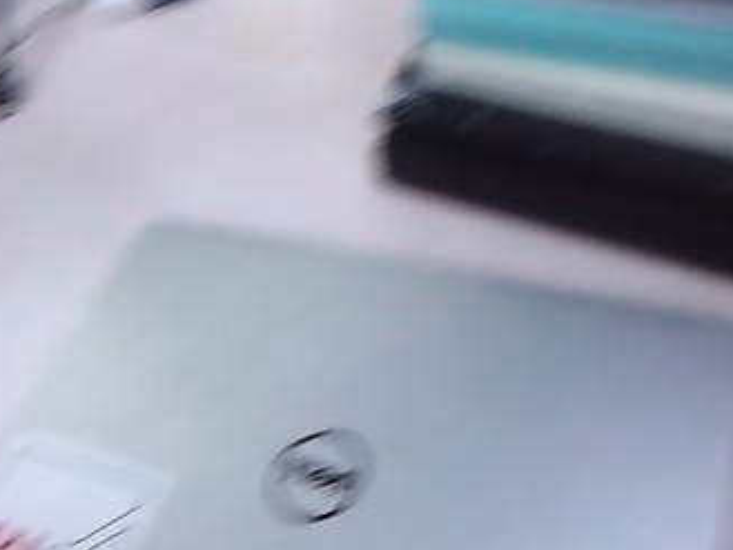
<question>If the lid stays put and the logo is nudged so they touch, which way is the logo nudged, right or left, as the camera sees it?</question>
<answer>right</answer>
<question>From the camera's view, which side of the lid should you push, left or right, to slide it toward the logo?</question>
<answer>right</answer>
